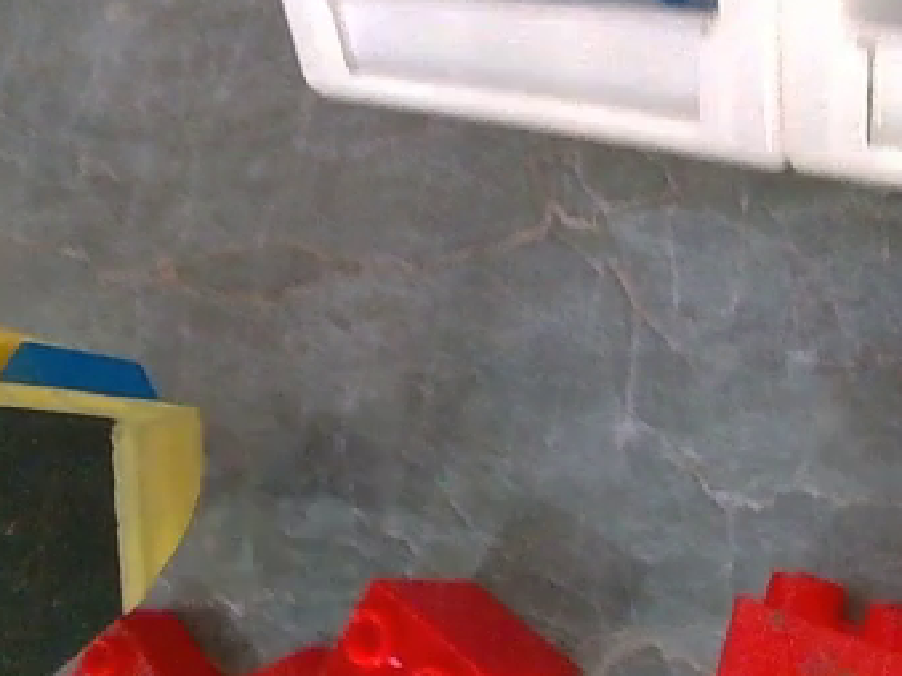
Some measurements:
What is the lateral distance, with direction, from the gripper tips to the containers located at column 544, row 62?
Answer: 1.1 cm to the right.
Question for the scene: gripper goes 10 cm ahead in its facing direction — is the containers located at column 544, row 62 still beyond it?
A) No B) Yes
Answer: B
